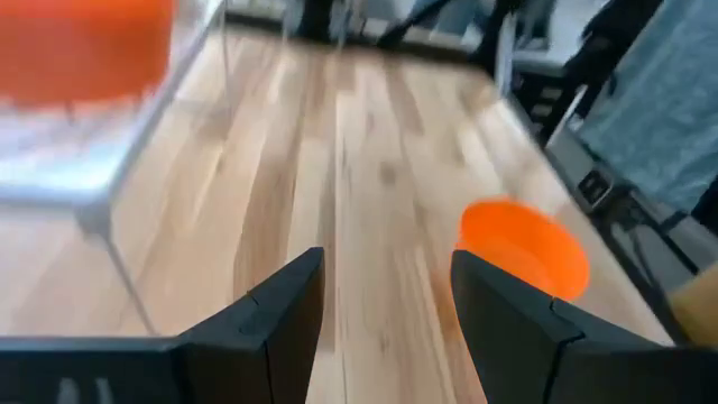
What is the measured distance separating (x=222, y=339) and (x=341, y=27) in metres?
0.765

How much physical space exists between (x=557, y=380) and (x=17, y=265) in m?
0.364

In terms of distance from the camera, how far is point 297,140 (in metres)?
0.461

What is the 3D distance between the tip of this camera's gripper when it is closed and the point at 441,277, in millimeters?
246

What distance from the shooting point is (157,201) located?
34.6 cm

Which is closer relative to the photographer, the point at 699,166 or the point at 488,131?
the point at 488,131

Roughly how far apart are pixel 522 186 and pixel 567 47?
2.498 meters

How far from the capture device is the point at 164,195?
13.88 inches

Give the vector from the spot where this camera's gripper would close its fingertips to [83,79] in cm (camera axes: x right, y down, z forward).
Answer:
(-13.9, -7.8, 5.7)

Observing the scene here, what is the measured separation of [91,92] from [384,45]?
26.03 inches

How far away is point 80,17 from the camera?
154mm

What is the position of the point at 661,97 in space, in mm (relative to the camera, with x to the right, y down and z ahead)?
(1629, -588, 1949)

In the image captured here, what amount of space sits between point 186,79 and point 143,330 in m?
0.392

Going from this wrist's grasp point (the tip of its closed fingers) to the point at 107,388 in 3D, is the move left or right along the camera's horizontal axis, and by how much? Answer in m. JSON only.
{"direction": "left", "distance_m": 0.035}

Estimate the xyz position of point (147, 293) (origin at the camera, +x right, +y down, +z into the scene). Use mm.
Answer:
(-164, 68, 276)

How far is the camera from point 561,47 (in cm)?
239.8

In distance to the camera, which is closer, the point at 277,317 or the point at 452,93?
the point at 277,317

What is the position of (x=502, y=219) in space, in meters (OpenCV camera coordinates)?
(0.142, 0.014, 0.365)

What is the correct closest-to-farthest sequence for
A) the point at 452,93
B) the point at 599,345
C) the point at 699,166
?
the point at 599,345 → the point at 452,93 → the point at 699,166

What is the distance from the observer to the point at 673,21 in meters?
1.893

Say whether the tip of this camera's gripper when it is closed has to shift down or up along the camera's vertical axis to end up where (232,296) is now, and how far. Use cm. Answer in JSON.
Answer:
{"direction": "down", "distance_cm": 5.4}

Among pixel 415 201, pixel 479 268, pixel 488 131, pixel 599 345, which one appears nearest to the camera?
pixel 599 345

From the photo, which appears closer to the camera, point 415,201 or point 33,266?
point 33,266

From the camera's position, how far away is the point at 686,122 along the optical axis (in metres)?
1.842

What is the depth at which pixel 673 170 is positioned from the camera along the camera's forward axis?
6.211 ft

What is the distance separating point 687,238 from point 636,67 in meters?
0.993

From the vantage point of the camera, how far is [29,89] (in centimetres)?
15.6
